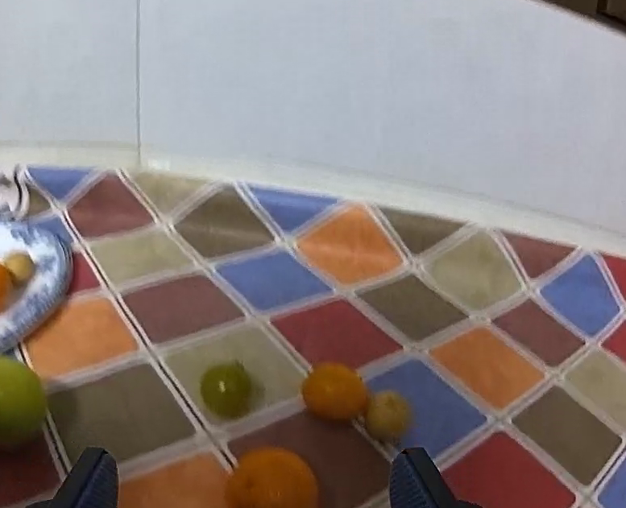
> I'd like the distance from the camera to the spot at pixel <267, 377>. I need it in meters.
Approximately 0.283 m.
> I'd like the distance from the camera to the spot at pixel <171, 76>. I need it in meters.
Approximately 0.396 m.
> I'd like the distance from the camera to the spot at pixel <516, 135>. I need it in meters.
Approximately 0.398 m.
